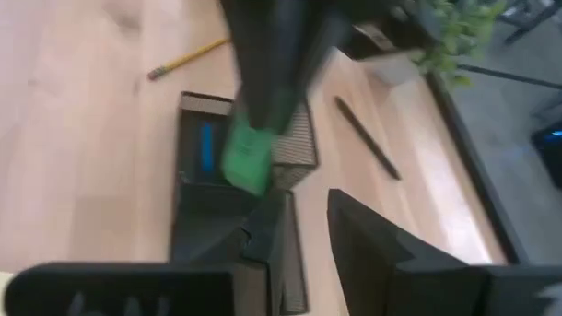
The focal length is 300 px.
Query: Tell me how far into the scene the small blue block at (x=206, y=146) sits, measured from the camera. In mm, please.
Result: 299 mm
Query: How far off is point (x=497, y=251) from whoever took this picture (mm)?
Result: 419 mm
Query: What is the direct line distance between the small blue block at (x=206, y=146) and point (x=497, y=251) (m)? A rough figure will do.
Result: 0.42 m
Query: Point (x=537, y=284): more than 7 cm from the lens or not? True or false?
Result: False
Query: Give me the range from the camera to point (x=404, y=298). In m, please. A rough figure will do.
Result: 0.05 m
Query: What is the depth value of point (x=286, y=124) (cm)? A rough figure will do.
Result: 12 cm
